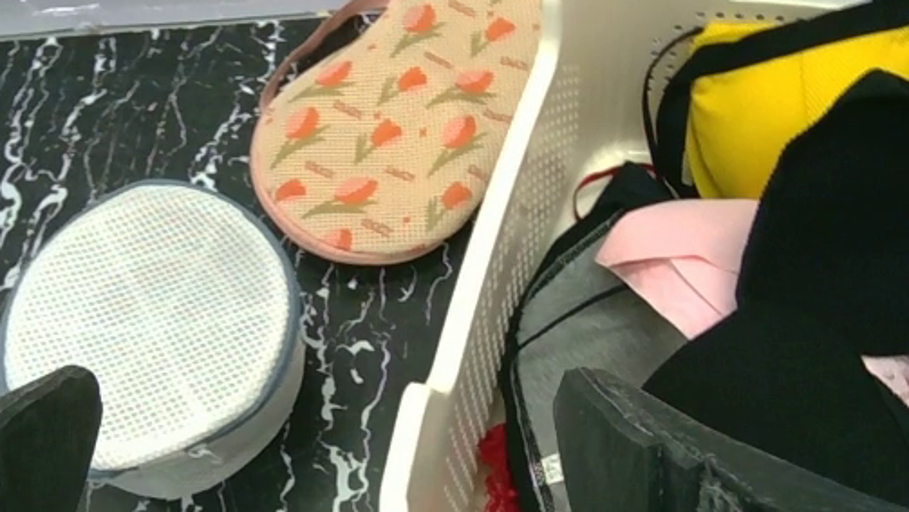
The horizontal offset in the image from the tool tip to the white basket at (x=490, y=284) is 7 centimetres right.
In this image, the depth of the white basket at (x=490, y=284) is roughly 37 centimetres.
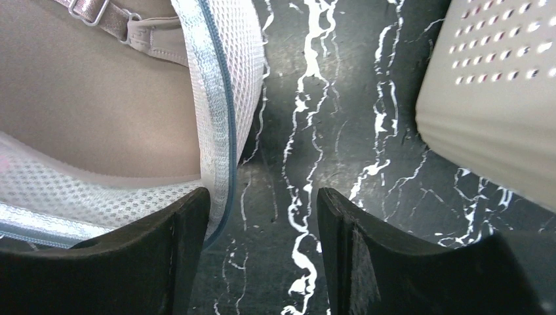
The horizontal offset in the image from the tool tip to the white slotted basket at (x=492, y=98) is 10 centimetres right.
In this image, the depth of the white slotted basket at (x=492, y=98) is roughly 12 centimetres.
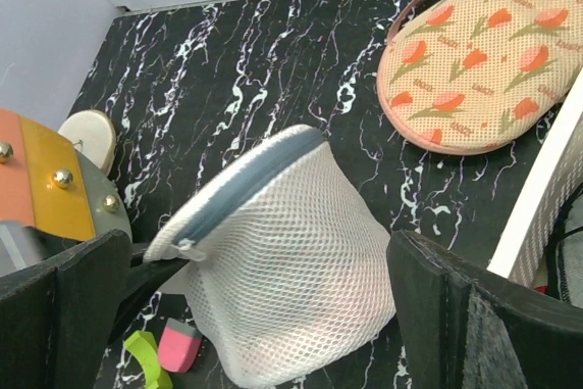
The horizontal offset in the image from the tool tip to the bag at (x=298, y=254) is 2 centimetres right.
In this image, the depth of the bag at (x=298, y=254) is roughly 26 centimetres.
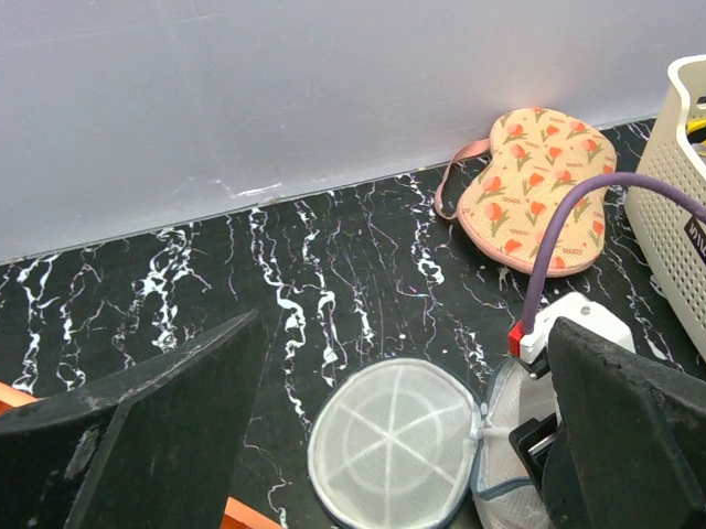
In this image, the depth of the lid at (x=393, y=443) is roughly 42 centimetres.
